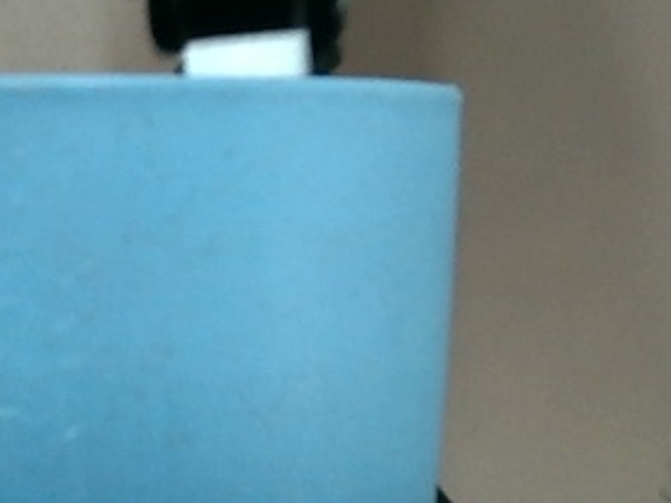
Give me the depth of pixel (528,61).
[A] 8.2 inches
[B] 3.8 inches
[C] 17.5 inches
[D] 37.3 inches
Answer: [C] 17.5 inches
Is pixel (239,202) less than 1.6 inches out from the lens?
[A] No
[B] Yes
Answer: [A] No
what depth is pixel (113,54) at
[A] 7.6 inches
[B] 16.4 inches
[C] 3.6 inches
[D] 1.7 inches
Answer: [B] 16.4 inches
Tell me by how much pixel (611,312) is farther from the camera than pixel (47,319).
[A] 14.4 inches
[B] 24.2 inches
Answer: [A] 14.4 inches
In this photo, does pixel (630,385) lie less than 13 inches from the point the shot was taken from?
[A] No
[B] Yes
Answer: [A] No
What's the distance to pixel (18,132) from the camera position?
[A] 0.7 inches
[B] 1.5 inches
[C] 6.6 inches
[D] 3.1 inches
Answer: [D] 3.1 inches
